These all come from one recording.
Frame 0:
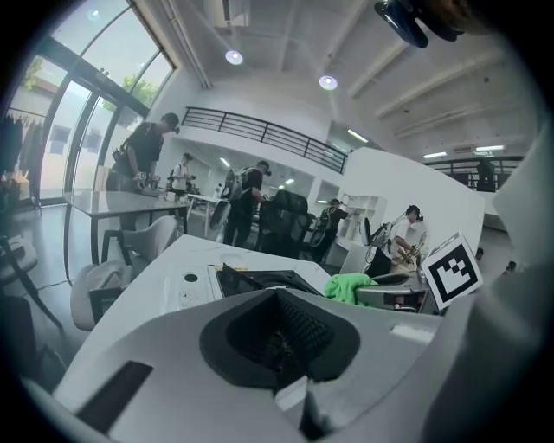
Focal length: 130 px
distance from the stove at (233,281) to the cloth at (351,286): 0.22 metres.
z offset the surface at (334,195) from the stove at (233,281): 4.09 metres.
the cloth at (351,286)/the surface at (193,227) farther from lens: The surface at (193,227).
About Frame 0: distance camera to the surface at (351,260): 2.31 metres.
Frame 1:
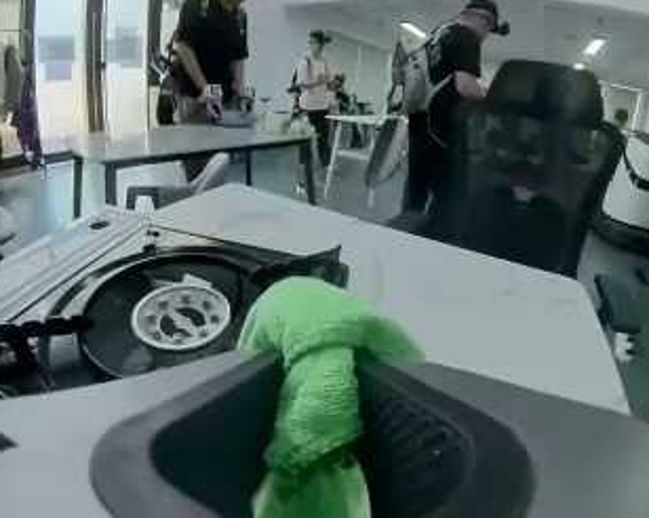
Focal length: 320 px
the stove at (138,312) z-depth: 0.20 metres.
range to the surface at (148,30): 3.02 metres.
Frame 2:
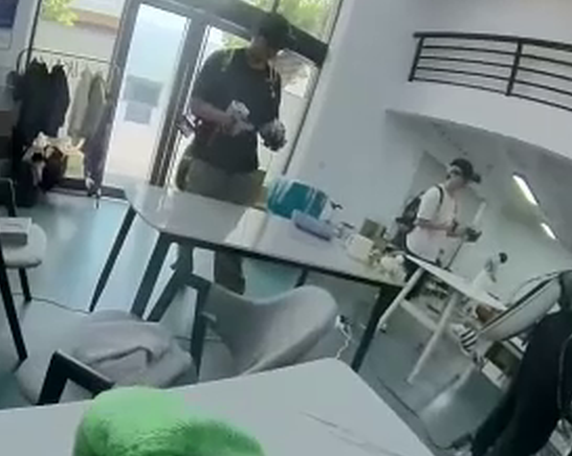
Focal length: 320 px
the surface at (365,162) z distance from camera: 4.97 metres.
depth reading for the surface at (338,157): 4.69 metres.
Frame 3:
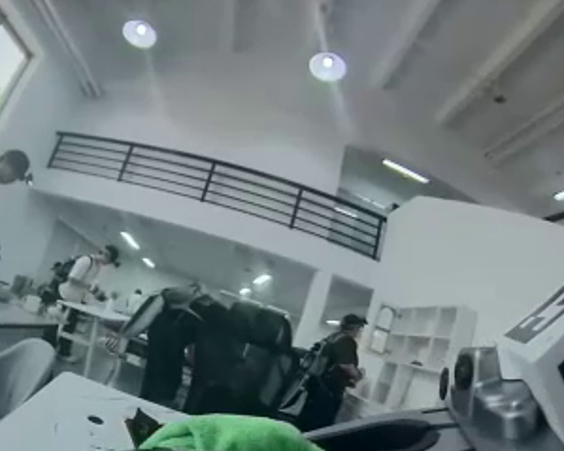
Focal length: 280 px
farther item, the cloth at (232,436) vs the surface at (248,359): The surface at (248,359).
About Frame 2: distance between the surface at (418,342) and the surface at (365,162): 2.69 metres.
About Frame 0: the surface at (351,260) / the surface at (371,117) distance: 5.87 metres.
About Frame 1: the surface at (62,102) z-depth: 2.70 metres.
